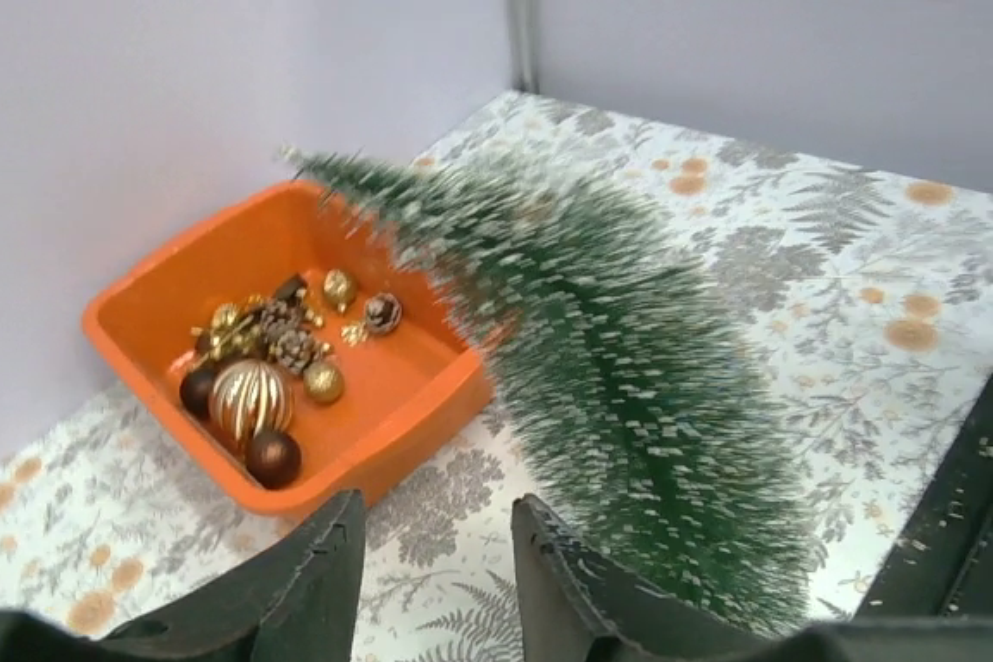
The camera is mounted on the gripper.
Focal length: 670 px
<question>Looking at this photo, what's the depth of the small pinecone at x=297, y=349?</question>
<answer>66.1 centimeters</answer>
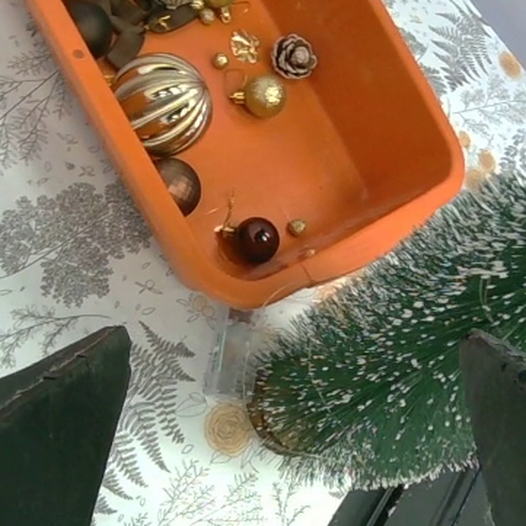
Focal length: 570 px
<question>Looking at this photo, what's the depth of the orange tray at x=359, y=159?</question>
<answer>55.1 centimeters</answer>
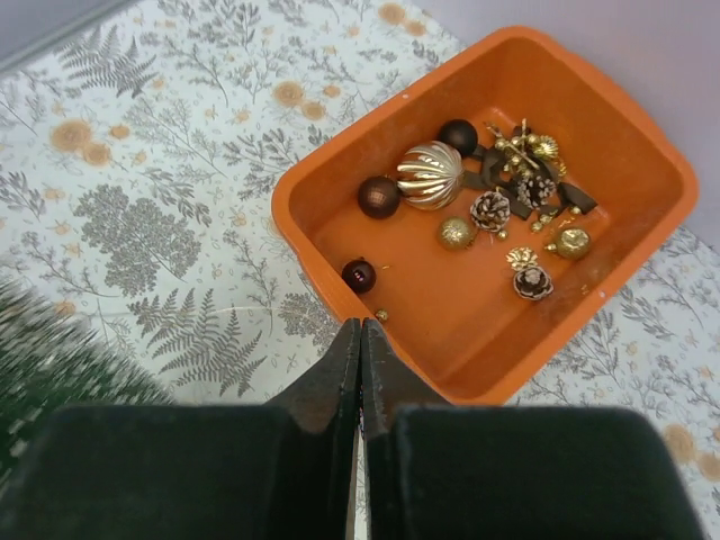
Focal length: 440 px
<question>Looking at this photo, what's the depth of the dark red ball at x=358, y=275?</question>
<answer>45.8 centimeters</answer>
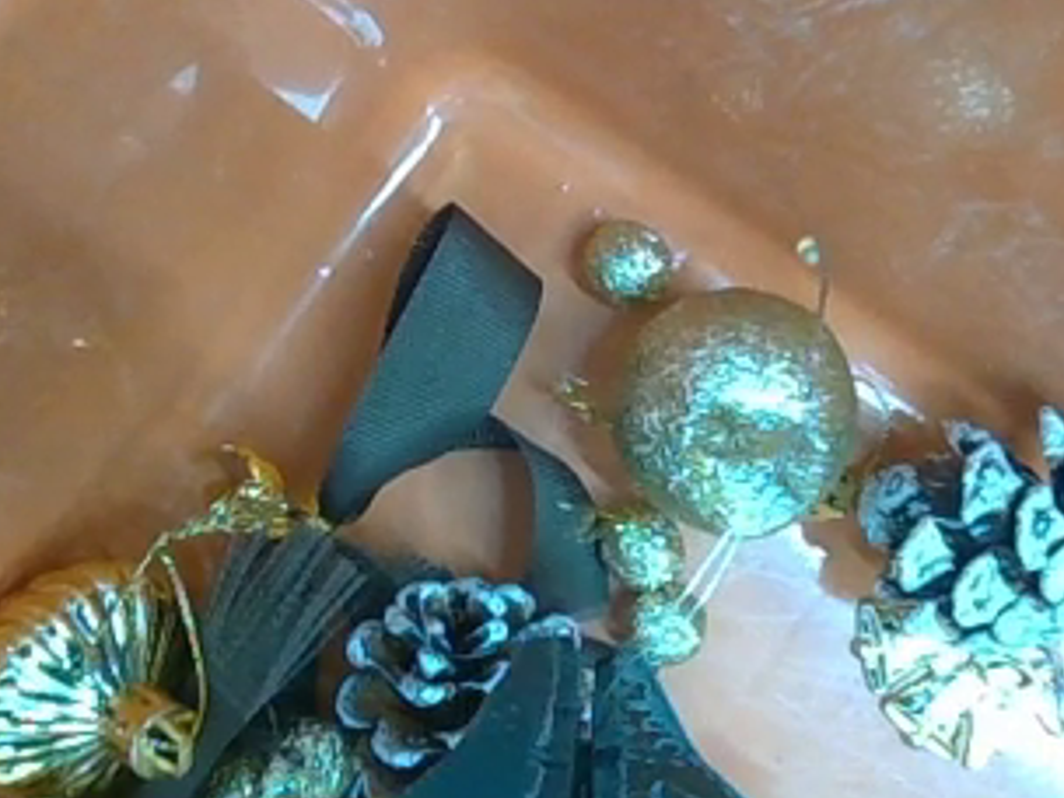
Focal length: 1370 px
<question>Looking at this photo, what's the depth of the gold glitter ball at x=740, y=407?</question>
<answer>20.2 centimeters</answer>
